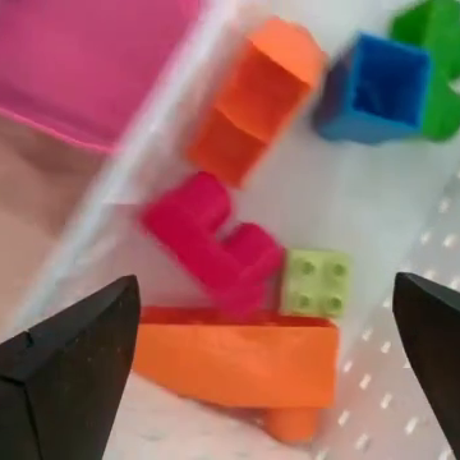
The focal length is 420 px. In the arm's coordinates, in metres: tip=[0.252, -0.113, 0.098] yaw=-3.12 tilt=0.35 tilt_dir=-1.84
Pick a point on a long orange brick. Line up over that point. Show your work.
Long orange brick: pixel (237, 362)
Where the gripper would land: (242, 267)
Offset right in the picture ≈ -0.002 m
Offset up in the picture ≈ -0.044 m
Picture right, in the arm's axes = (cos(yaw), sin(yaw)) = (cos(-3.12), sin(-3.12)) = (-1.000, -0.022)
Picture up, in the arm's axes = (-sin(yaw), cos(yaw)) = (0.022, -1.000)
Move = offset right × picture right + offset up × picture up = -0.002 × (-1.000, -0.022) + (-0.044) × (0.022, -1.000) = (0.001, 0.044) m
Target = tip + move = (0.252, -0.113) + (0.001, 0.044) = (0.253, -0.069) m
Length of the move = √(0.001² + 0.044²) = 0.044 m
Lined up before the move (within 0.02 m)? 0.044 ≥ 0.02, so no
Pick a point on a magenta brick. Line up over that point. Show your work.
Magenta brick: pixel (215, 243)
Where the gripper would land: (242, 267)
Offset right in the picture ≈ -0.012 m
Offset up in the picture ≈ 0.011 m
Picture right, in the arm's axes = (cos(yaw), sin(yaw)) = (cos(-3.12), sin(-3.12)) = (-1.000, -0.022)
Picture up, in the arm's axes = (-sin(yaw), cos(yaw)) = (0.022, -1.000)
Move = offset right × picture right + offset up × picture up = -0.012 × (-1.000, -0.022) + 0.011 × (0.022, -1.000) = (0.012, -0.011) m
Target = tip + move = (0.252, -0.113) + (0.012, -0.011) = (0.264, -0.124) m
Length of the move = √(0.012² + (-0.011)²) = 0.016 m
Lined up before the move (within 0.02 m)? 0.016 < 0.02, so yes
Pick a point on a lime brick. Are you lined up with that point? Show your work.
Lime brick: pixel (316, 281)
Where the gripper would land: (242, 267)
Offset right in the picture ≈ 0.039 m
Offset up in the picture ≈ -0.009 m
Picture right, in the arm's axes = (cos(yaw), sin(yaw)) = (cos(-3.12), sin(-3.12)) = (-1.000, -0.022)
Picture up, in the arm's axes = (-sin(yaw), cos(yaw)) = (0.022, -1.000)
Move = offset right × picture right + offset up × picture up = 0.039 × (-1.000, -0.022) + (-0.009) × (0.022, -1.000) = (-0.039, 0.008) m
Target = tip + move = (0.252, -0.113) + (-0.039, 0.008) = (0.213, -0.105) m
Length of the move = √((-0.039)² + 0.008²) = 0.040 m
Lined up (within 0.02 m)? 0.040 ≥ 0.02, so no
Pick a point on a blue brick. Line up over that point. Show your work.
Blue brick: pixel (378, 87)
Where the gripper would land: (242, 267)
Offset right in the picture ≈ 0.062 m
Offset up in the picture ≈ 0.082 m
Picture right, in the arm's axes = (cos(yaw), sin(yaw)) = (cos(-3.12), sin(-3.12)) = (-1.000, -0.022)
Picture up, in the arm's axes = (-sin(yaw), cos(yaw)) = (0.022, -1.000)
Move = offset right × picture right + offset up × picture up = 0.062 × (-1.000, -0.022) + 0.082 × (0.022, -1.000) = (-0.060, -0.083) m
Target = tip + move = (0.252, -0.113) + (-0.060, -0.083) = (0.192, -0.196) m
Length of the move = √((-0.060)² + (-0.083)²) = 0.102 m
Lined up before the move (within 0.02 m)? 0.102 ≥ 0.02, so no
